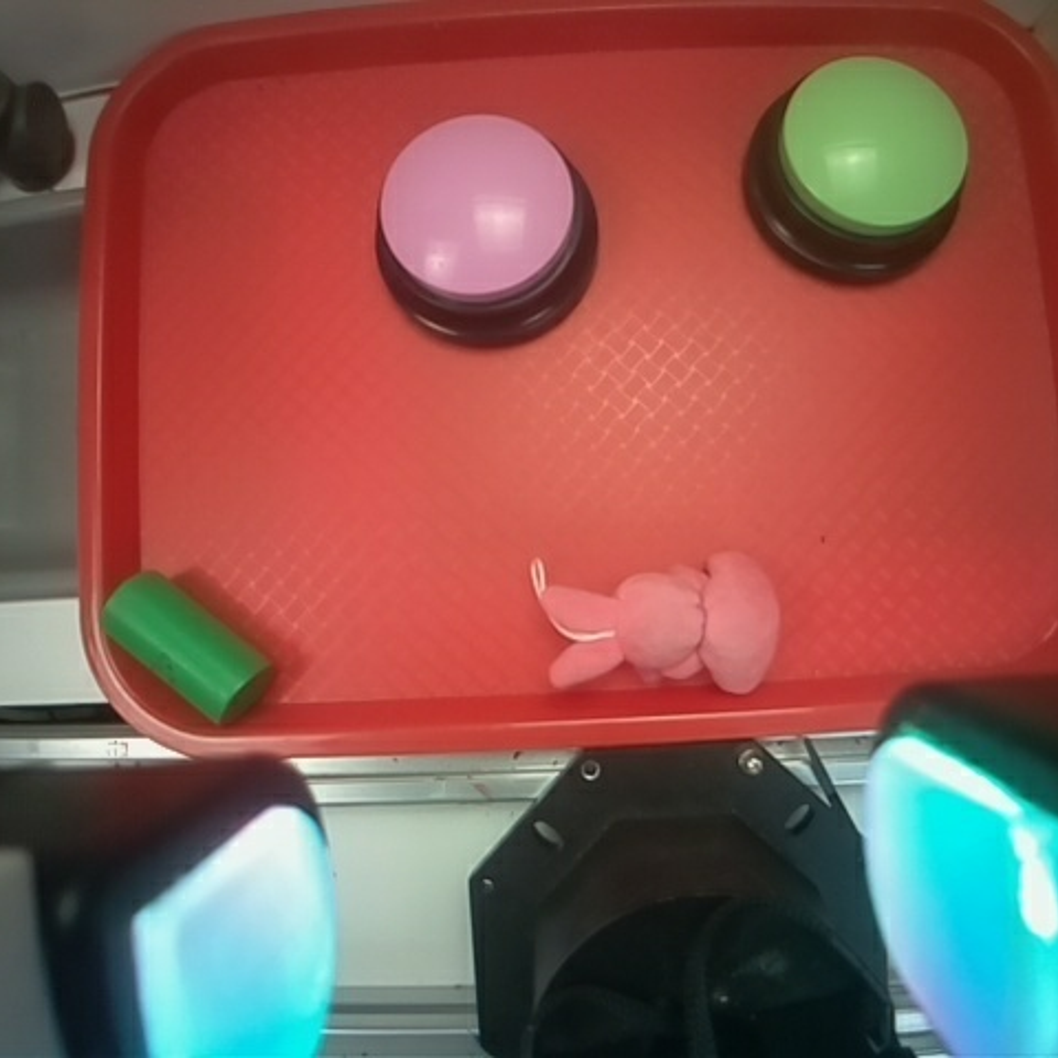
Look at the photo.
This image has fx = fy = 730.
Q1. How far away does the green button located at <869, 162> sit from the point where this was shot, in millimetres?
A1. 252 millimetres

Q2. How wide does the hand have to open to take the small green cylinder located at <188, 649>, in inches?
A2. 1.2 inches

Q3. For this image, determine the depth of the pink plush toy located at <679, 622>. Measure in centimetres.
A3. 24.9 centimetres

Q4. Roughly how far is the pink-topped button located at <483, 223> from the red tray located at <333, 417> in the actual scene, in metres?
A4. 0.097 metres

